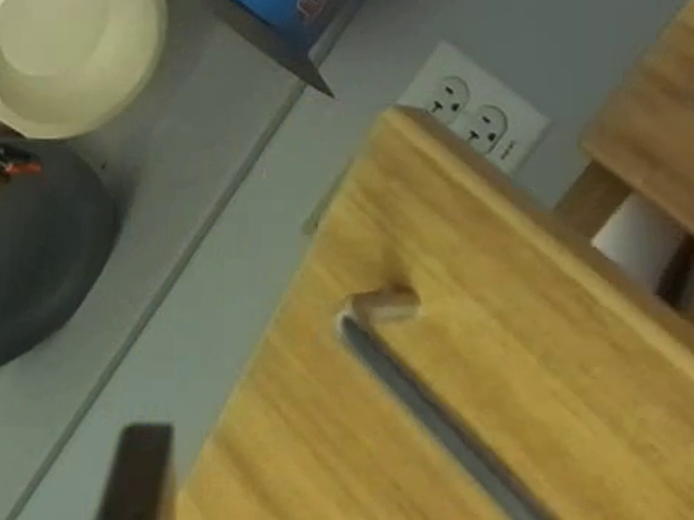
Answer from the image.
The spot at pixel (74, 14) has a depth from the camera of 82 cm.
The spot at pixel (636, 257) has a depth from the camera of 34 cm.
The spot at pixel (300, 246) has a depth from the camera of 87 cm.
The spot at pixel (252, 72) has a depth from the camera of 91 cm.
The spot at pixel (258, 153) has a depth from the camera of 90 cm.
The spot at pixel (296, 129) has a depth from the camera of 88 cm.
